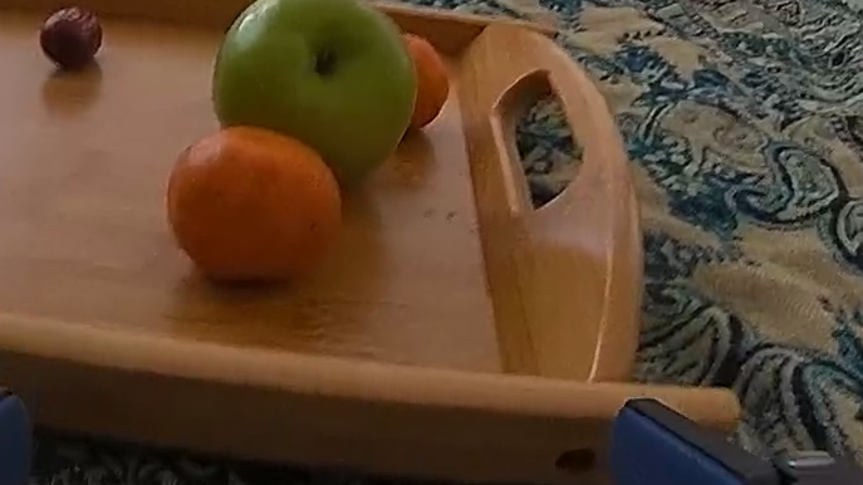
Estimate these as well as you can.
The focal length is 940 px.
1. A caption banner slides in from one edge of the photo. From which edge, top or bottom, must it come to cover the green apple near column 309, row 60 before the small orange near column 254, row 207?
Top
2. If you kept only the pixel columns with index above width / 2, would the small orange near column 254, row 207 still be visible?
No
